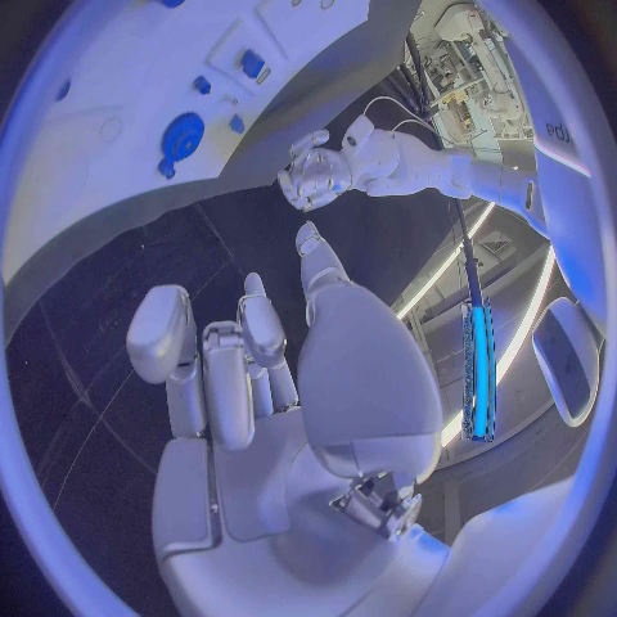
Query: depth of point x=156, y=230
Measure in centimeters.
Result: about 58.6 centimeters
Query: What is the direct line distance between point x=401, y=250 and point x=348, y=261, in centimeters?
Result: about 44.8 centimeters
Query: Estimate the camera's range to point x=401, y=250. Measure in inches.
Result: about 44.2 inches
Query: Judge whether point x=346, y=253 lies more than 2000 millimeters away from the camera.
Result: nope
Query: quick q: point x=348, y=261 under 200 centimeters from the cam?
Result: yep
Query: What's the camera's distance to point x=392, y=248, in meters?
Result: about 1.104 meters
